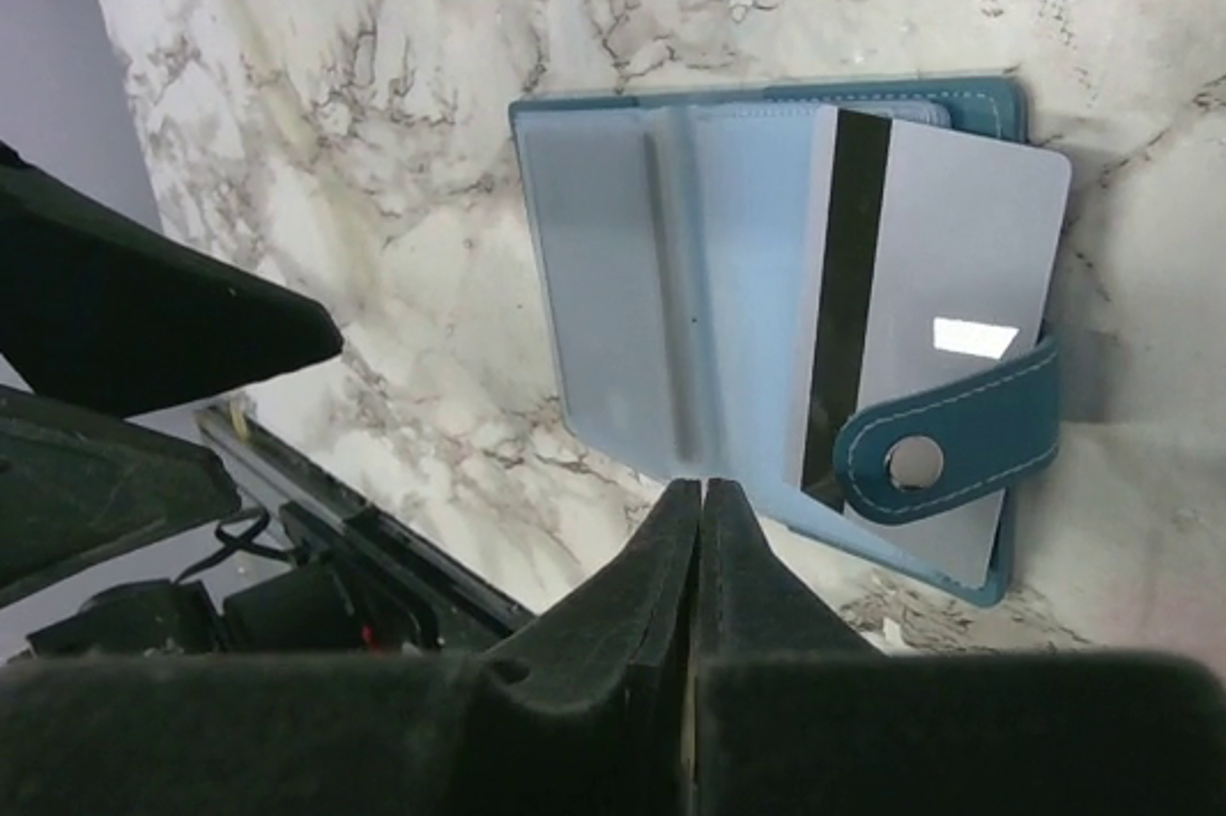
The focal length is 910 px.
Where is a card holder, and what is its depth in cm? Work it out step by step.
Location: (668, 201)
Edge pixels: (769, 90), (769, 513)
Size in pixels = 513 − 90 = 423 px
True size ≈ 9.9 cm
Depth = focal length × true size ÷ size in pixels = 910 × 9.9 ÷ 423 = 21.3 cm
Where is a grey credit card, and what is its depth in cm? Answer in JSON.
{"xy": [932, 221], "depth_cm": 16.3}
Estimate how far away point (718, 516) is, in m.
0.121
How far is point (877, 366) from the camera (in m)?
0.181
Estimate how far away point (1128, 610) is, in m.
0.169
